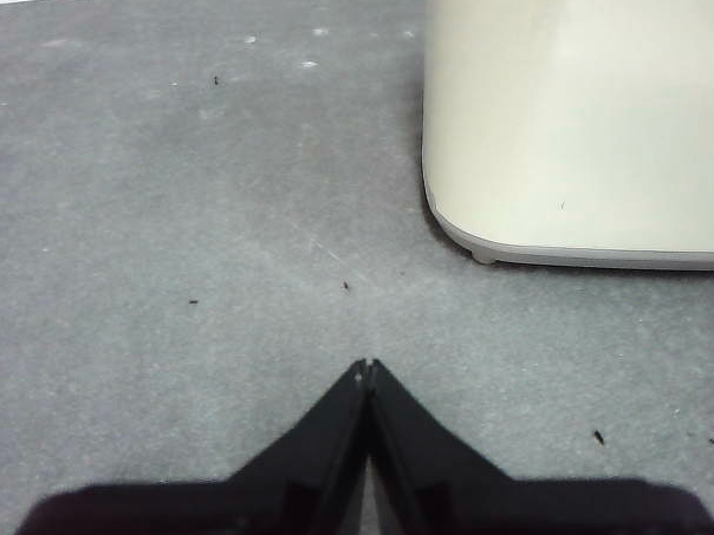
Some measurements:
Q: Is the point at (174, 45) or the point at (338, 324) the nearer one?
A: Of the point at (174, 45) and the point at (338, 324), the lower depth value goes to the point at (338, 324).
Q: I'd like the distance from the camera to the point at (220, 229).
A: The photo places the point at (220, 229) at a depth of 29.4 cm.
Q: Is the point at (181, 18) less than 100 cm from the camera?
A: yes
